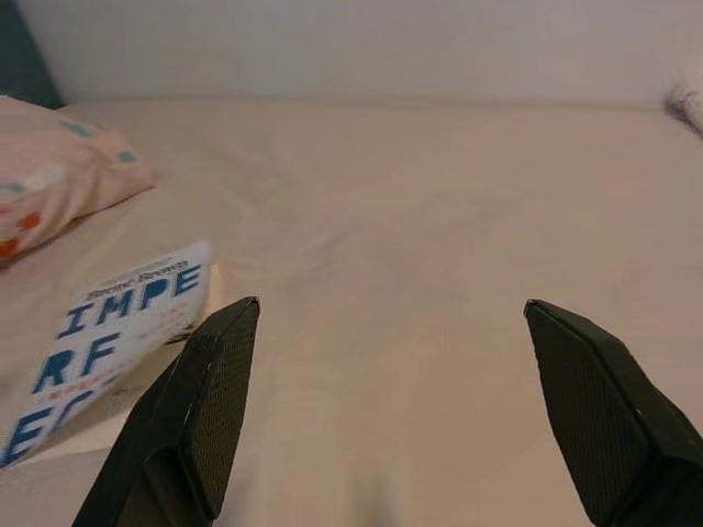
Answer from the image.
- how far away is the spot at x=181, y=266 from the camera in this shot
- 40.9cm
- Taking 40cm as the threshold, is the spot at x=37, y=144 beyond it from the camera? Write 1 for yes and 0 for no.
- 1
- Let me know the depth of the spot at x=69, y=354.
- 34.3cm
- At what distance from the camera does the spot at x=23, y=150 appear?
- 49.6cm
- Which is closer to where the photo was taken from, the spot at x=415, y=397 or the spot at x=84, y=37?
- the spot at x=415, y=397
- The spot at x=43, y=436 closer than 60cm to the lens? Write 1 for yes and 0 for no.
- 1
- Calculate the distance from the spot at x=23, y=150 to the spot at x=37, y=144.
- 2.1cm
